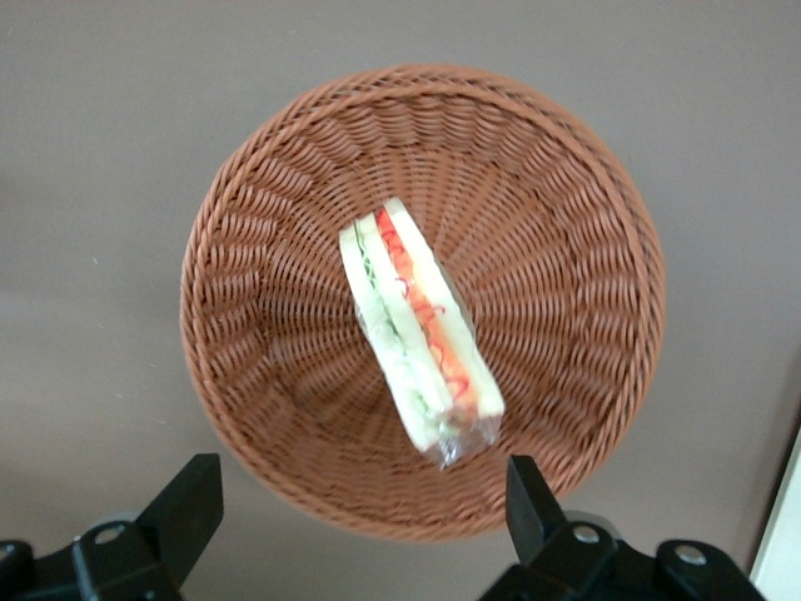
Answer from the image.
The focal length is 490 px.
Query: Would you mind estimating how wide the round reddish-brown basket at (250, 251) is?
Result: About 28.7cm.
Query: Of the sandwich at (418, 333) and the round reddish-brown basket at (250, 251), which one is farther from the camera?
Result: The round reddish-brown basket.
Query: The sandwich at (418, 333) is how far from the round reddish-brown basket at (250, 251)?
Result: About 13.6cm.
